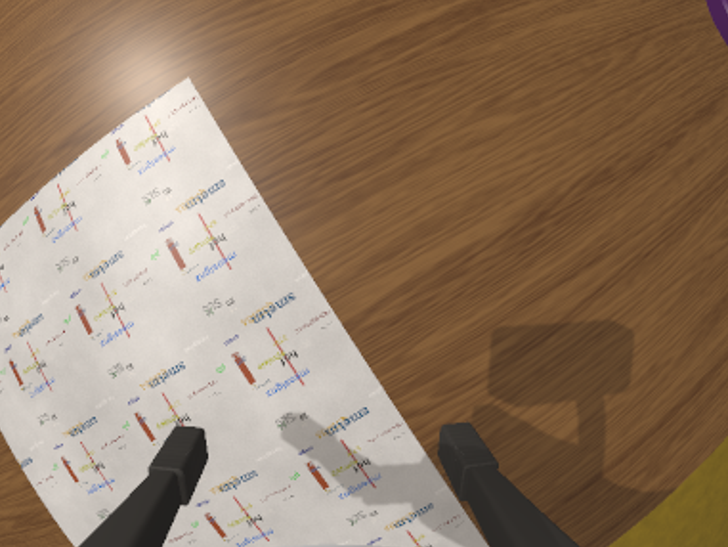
Length of the straight line joining the spot at pixel (534, 241) and the spot at pixel (203, 98)? (Unit: m) Answer: 0.177 m
Report the depth value at the spot at pixel (534, 241). (Unit: m) Answer: 0.195 m
Estimate how far the spot at pixel (530, 354) lies from the spot at pixel (115, 364) in the physical scene. (Unit: m) Answer: 0.202 m
what is distance of the spot at pixel (117, 415) to the camera
(Unit: m) Answer: 0.180 m
How far back from the lens is the spot at pixel (115, 364)? (Unit: m) Answer: 0.181 m
How far is the spot at pixel (530, 354) from me, looking through this camera? (Unit: m) Answer: 0.194 m
